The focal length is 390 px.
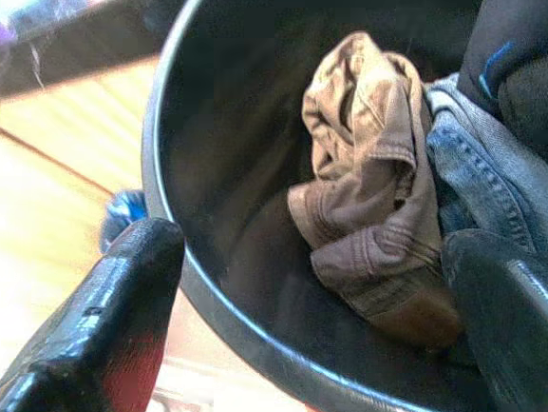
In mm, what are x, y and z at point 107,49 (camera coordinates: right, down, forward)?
(-249, -235, 568)

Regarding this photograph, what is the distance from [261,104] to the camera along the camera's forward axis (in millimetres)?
278

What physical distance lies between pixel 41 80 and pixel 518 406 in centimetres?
82.9

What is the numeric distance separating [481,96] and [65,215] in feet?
3.33

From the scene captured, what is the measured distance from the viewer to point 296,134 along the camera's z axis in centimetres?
30.4

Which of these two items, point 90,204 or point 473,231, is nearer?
point 473,231

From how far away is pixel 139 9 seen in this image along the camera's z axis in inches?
18.96

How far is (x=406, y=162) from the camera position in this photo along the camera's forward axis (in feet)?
0.75

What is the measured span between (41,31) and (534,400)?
2.335ft

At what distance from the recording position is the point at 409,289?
0.22 meters

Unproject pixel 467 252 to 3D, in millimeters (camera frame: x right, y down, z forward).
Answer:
(45, 11, 88)

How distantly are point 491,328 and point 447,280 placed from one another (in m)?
0.02

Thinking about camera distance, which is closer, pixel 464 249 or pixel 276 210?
pixel 464 249

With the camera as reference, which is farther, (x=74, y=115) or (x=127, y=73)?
(x=74, y=115)

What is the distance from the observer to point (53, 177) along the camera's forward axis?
3.165 ft

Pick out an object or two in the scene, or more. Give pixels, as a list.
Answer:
- crumpled tan garment (369, 177)

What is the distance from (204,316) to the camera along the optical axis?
0.456 feet

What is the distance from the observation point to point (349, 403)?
101mm
